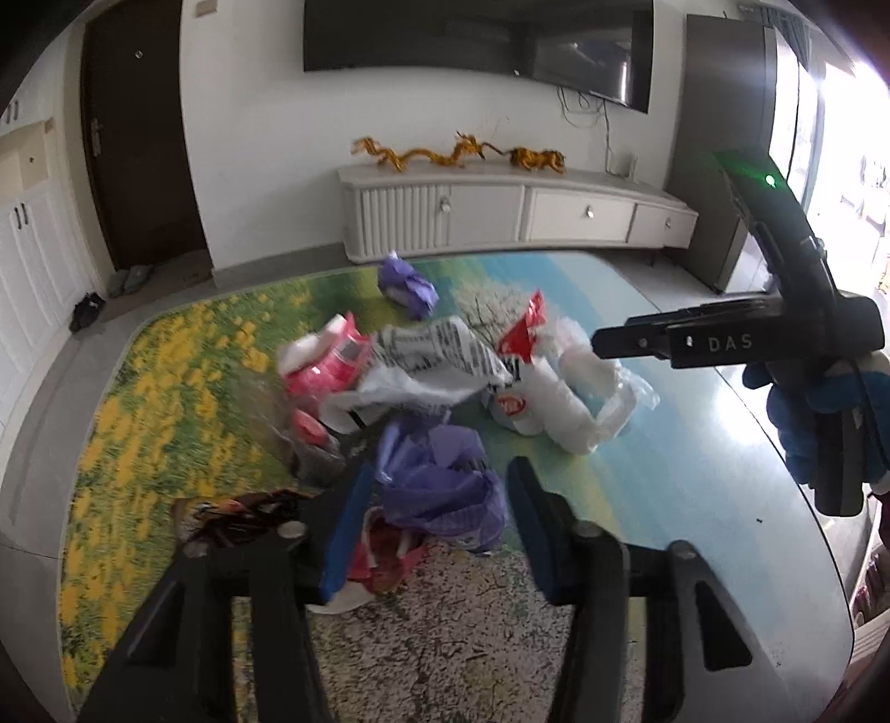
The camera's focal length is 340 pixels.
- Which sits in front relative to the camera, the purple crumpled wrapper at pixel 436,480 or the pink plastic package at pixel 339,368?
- Pretty sure it's the purple crumpled wrapper.
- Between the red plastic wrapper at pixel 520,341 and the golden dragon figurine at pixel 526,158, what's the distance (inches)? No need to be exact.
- Somewhere around 49 inches.
